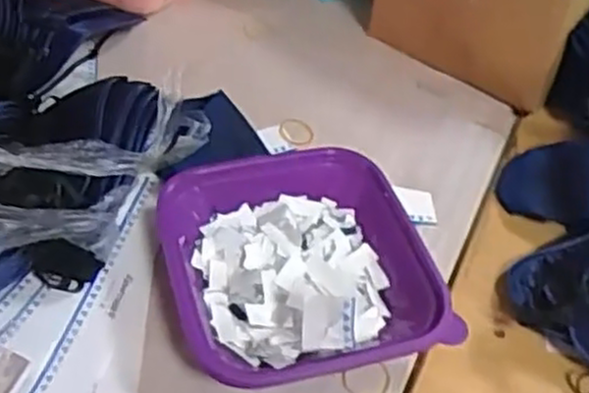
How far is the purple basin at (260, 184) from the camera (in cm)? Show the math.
Endpoints: (172, 305), (426, 246)
Physical size ≈ 18.9 cm
Size in pixels = √((426 − 172)² + (305 − 246)²) = 261 px
Focal length ≈ 760 px
Depth = focal length × physical size / size in pixels = 760 × 18.9 / 261 = 55.0 cm
